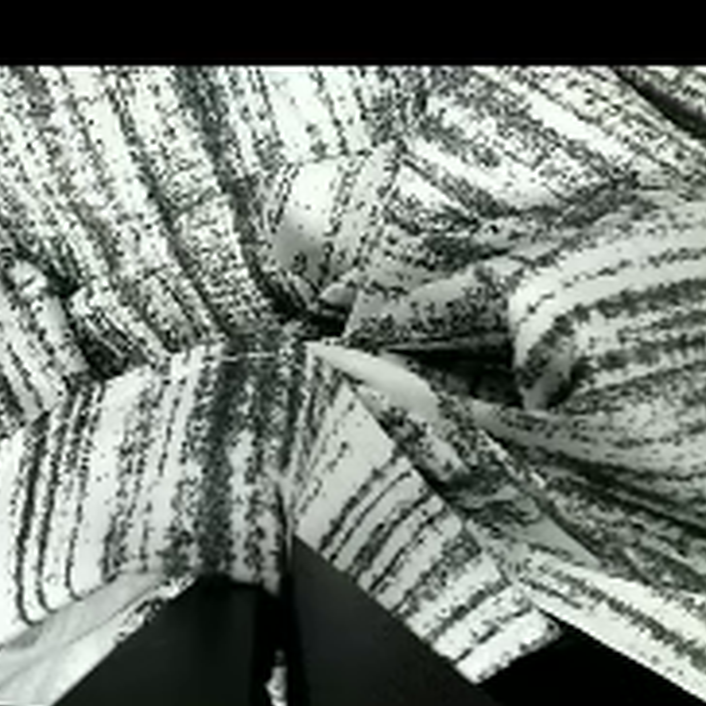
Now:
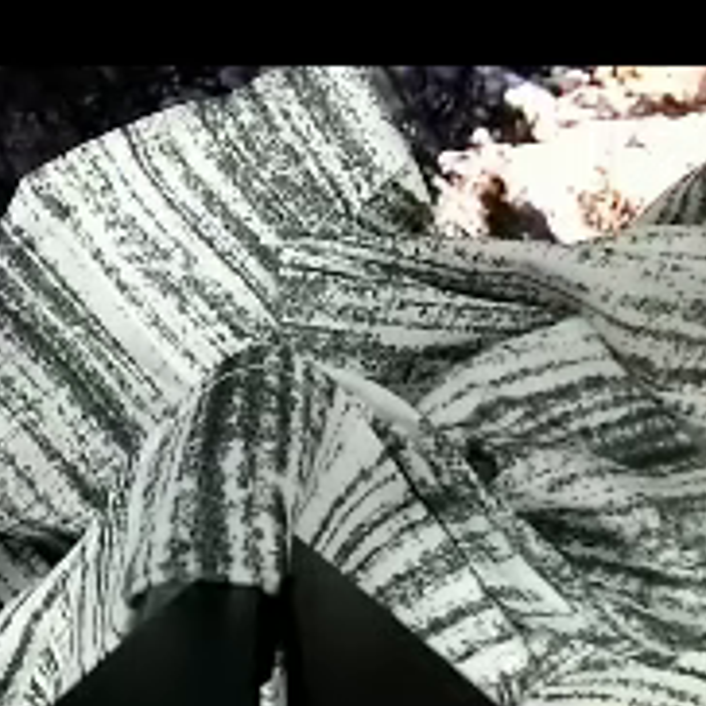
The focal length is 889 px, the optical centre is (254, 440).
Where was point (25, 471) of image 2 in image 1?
[96, 146]
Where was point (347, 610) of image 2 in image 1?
on the gripper
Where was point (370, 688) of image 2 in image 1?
on the gripper
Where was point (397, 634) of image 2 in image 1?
on the gripper
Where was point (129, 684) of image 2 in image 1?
on the gripper
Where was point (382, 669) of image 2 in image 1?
on the gripper
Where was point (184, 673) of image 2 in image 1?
on the gripper
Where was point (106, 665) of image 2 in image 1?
on the gripper
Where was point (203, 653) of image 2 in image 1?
on the gripper
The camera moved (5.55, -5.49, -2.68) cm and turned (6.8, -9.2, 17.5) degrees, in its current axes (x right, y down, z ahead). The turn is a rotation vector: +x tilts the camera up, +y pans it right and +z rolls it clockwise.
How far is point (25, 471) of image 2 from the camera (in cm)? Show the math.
In image 1: (96, 146)
Lens distortion: small
With the camera's turn undone = (96, 146) rotated by (-6.8, 9.2, -17.5) degrees = (180, 299)
Parallax in y = 299 - 471 = -172 px
Pixels from centre = 299 - 440 = -141 px
Depth = (focal length · move down - pixels from centre · move ahead) / parallax = (889 · (-5.49) - (-141) · (-2.68)) / (-172) = (-4880.61 - 377.88) / (-172) = -5258.49 / (-172) = 30.6 cm
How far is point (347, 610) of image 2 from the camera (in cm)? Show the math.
In image 1: it moves with the camera, so can't triangulate
Depth by eye ≈ 11.4 cm
